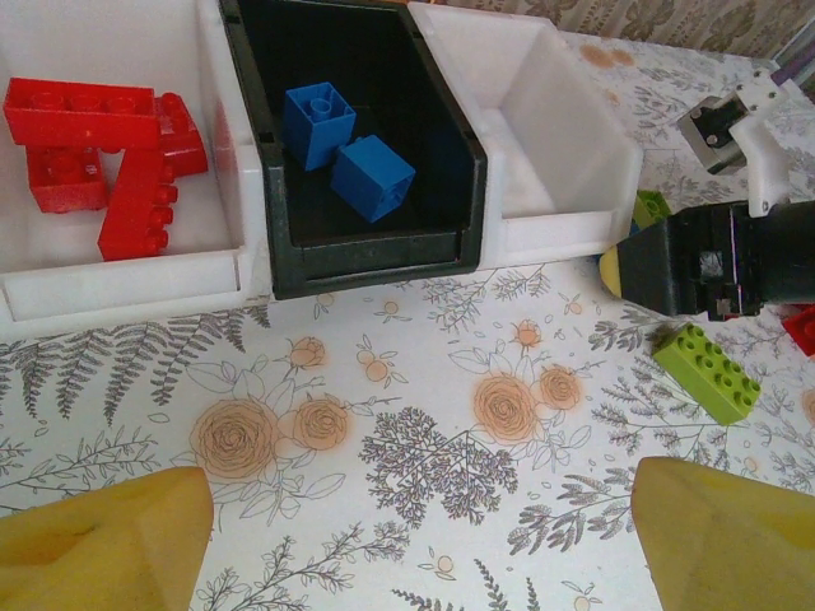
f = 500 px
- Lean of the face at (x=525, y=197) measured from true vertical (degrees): 88
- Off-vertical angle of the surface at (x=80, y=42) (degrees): 6
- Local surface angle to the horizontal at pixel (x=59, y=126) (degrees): 74
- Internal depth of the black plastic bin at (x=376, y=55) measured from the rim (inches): 3
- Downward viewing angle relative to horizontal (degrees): 56
